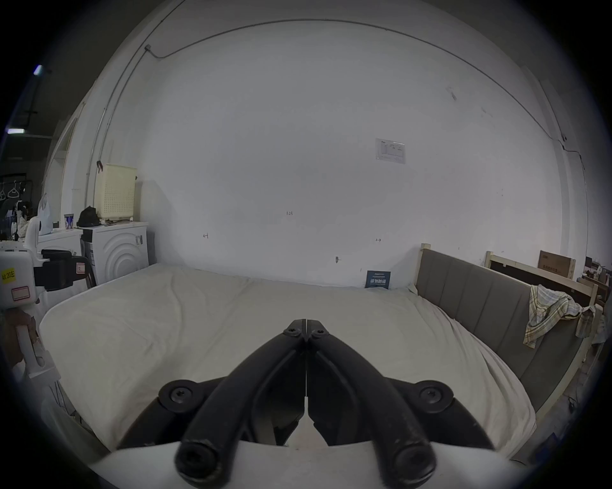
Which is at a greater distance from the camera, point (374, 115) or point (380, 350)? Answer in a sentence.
It's point (374, 115).

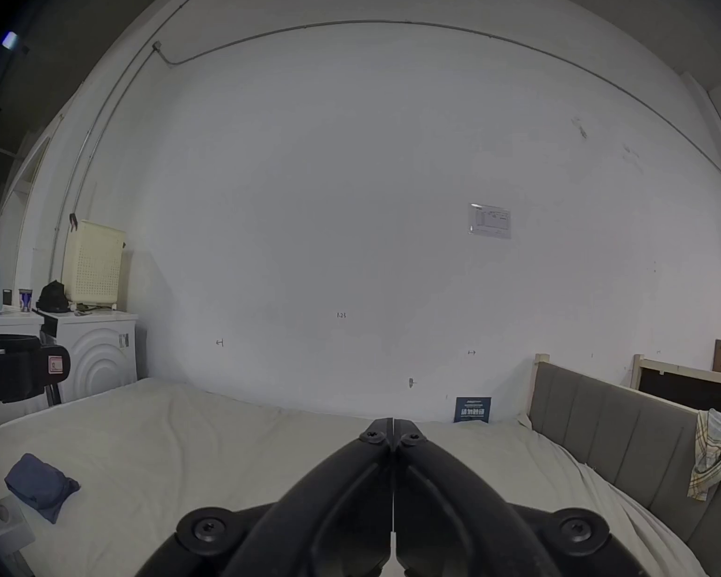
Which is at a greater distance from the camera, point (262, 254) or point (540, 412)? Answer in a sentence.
It's point (262, 254).

